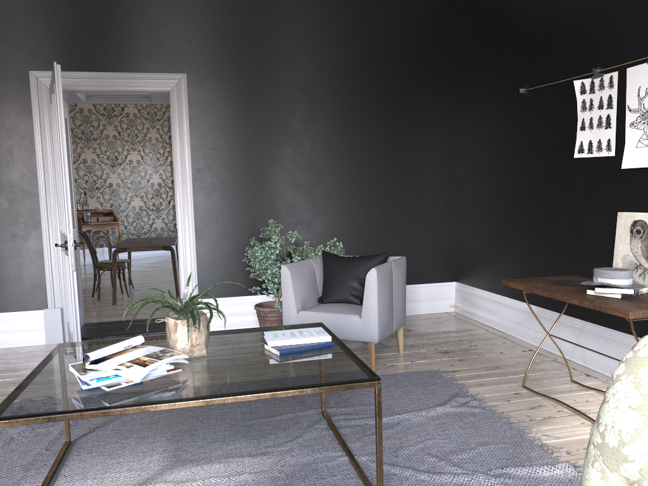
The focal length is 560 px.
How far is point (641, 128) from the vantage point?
355 centimetres

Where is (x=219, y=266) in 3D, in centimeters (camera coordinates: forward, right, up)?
(565, -105, -13)

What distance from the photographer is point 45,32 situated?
5.12 meters

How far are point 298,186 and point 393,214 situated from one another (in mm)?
1071

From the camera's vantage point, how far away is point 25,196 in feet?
17.1

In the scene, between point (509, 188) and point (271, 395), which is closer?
point (271, 395)

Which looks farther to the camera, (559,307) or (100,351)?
(559,307)

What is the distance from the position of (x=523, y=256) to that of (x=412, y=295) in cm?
150

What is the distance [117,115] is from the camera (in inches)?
513

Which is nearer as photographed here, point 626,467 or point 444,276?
point 626,467

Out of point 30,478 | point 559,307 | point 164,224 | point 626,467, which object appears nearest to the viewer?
point 626,467

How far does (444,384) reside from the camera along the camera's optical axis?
3.83 m

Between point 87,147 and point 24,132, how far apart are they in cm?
791

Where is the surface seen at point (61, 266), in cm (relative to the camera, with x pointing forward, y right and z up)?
(532, -249, -11)

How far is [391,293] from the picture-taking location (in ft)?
13.7

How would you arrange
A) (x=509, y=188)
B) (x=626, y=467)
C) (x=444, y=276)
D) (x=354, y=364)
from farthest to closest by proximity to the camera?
(x=444, y=276), (x=509, y=188), (x=354, y=364), (x=626, y=467)

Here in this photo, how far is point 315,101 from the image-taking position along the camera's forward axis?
5718 mm

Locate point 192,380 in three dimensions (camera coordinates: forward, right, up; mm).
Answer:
(2302, -539, -519)

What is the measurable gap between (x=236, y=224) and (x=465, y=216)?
239 cm

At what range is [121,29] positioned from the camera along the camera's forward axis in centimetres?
525

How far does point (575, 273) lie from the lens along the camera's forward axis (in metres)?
4.25

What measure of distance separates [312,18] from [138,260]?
889 cm

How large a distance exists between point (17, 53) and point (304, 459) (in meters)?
4.52
